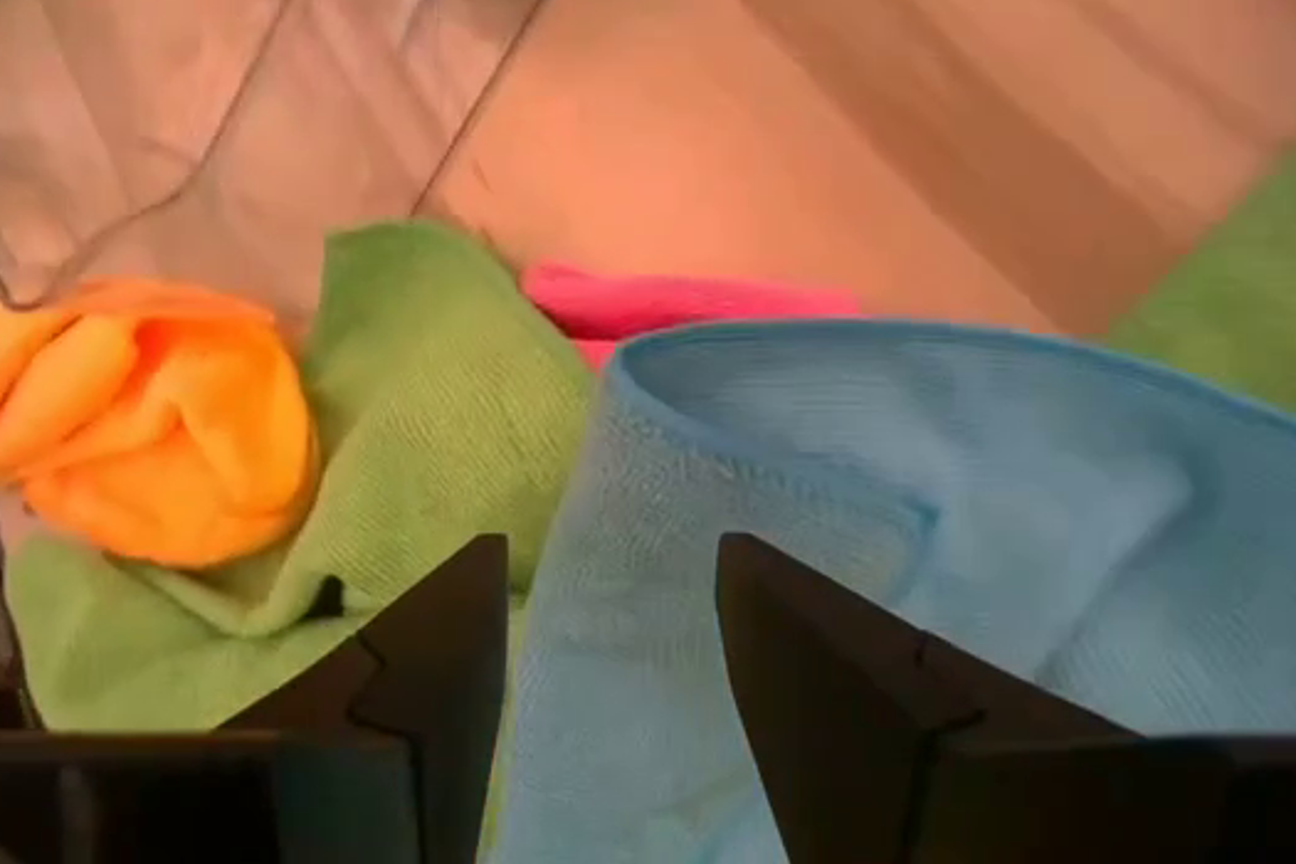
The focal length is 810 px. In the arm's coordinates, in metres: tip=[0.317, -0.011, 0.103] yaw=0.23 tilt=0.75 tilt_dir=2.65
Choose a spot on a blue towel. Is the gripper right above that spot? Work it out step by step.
Blue towel: at (1067, 504)
Going straight down, the gripper lands at: (844, 539)
Error right in the image ≈ 0.049 m
Error up in the image ≈ 0.008 m
Image right, in the arm's axes = (cos(yaw), sin(yaw)) = (cos(0.23), sin(0.23)) = (0.974, 0.228)
Image up, in the arm's axes = (-sin(yaw), cos(yaw)) = (-0.228, 0.974)
Move = error right × image right + error up × image up = 0.049 × (0.974, 0.228) + 0.008 × (-0.228, 0.974) = (0.046, 0.019) m
Target = tip + move = (0.317, -0.011) + (0.046, 0.019) = (0.363, 0.008) m
Distance to move = √(0.046² + 0.019²) = 0.050 m
Lined up (within 0.02 m)? 0.050 ≥ 0.02, so no
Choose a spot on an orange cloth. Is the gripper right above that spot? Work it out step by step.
Orange cloth: at (114, 398)
Going straight down, the gripper lands at: (844, 539)
Error right in the image ≈ -0.295 m
Error up in the image ≈ 0.053 m
Image right, in the arm's axes = (cos(yaw), sin(yaw)) = (cos(0.23), sin(0.23)) = (0.974, 0.228)
Image up, in the arm's axes = (-sin(yaw), cos(yaw)) = (-0.228, 0.974)
Move = error right × image right + error up × image up = -0.295 × (0.974, 0.228) + 0.053 × (-0.228, 0.974) = (-0.299, -0.016) m
Target = tip + move = (0.317, -0.011) + (-0.299, -0.016) = (0.018, -0.027) m
Distance to move = √((-0.299)² + (-0.016)²) = 0.299 m
Lined up (within 0.02 m)? 0.299 ≥ 0.02, so no
